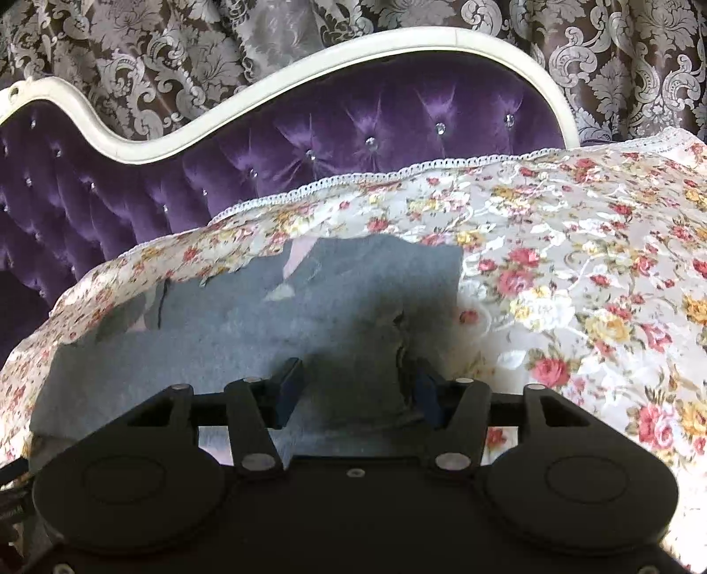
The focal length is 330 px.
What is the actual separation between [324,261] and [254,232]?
0.464ft

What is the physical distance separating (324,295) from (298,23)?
38.7cm

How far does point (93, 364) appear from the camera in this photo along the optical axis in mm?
250

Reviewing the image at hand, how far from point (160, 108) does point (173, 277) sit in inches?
12.73

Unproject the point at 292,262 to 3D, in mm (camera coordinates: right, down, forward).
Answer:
(-56, -22, 283)

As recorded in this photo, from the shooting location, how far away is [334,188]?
16.24 inches

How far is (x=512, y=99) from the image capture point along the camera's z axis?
1.154 feet

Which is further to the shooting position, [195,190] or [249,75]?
[195,190]

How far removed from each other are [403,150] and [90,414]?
455 mm

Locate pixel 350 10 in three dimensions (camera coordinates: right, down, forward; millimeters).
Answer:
(-10, -406, 356)

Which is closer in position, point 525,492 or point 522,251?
point 525,492

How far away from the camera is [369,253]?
0.851ft

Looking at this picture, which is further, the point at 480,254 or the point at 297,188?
the point at 297,188

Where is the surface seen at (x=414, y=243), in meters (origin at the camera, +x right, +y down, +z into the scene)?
(0.045, -0.035, 0.255)

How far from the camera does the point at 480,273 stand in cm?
22.0

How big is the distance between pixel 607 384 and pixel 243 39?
53.8 cm

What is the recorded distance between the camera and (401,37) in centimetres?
34.1

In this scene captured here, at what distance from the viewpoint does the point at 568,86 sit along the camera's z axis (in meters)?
0.352

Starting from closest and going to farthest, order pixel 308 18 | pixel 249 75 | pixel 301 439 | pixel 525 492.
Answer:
1. pixel 525 492
2. pixel 301 439
3. pixel 308 18
4. pixel 249 75

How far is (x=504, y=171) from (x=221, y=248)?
0.336 meters

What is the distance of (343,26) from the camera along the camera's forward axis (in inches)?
13.02

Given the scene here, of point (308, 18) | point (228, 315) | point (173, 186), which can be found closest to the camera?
point (228, 315)

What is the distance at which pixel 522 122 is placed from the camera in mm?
366
